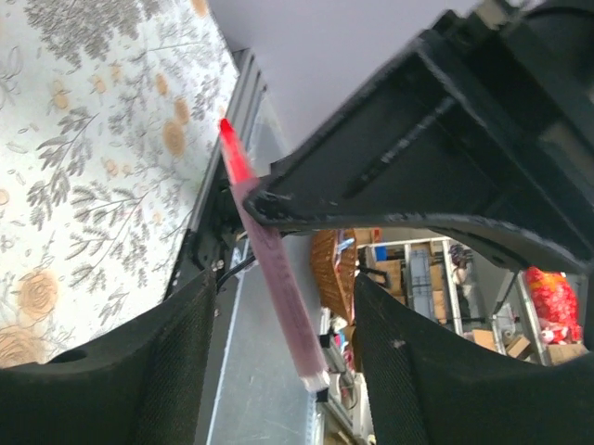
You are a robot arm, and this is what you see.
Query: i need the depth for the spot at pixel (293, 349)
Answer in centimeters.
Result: about 14.5 cm
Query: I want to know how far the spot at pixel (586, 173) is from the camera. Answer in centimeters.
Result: about 12.9 cm
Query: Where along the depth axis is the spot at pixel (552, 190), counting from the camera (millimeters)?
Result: about 133 mm
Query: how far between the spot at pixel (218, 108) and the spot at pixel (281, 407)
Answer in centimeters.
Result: about 44.9 cm
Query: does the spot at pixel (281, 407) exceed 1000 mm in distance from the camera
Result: no
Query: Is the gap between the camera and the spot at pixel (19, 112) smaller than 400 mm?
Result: yes
